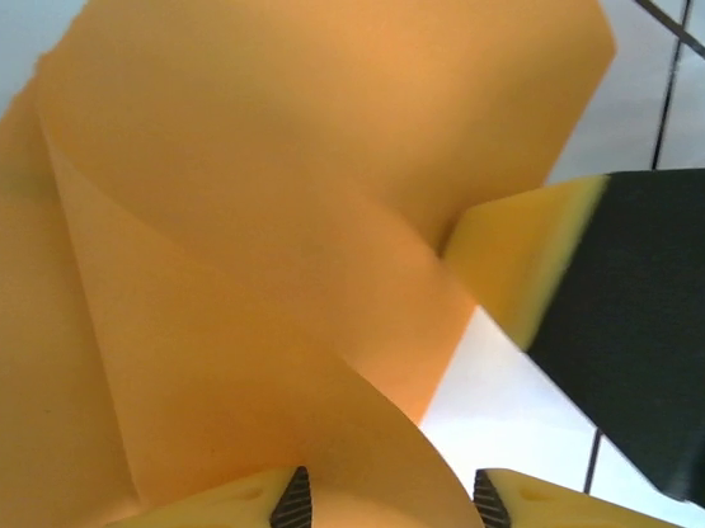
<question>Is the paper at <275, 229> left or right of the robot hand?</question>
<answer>left</answer>
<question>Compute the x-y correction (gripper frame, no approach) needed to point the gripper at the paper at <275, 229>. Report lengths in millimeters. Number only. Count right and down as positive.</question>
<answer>[-25, -40]</answer>
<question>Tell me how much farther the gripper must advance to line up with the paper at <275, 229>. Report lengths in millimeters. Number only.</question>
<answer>32</answer>
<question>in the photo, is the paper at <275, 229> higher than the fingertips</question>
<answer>yes</answer>
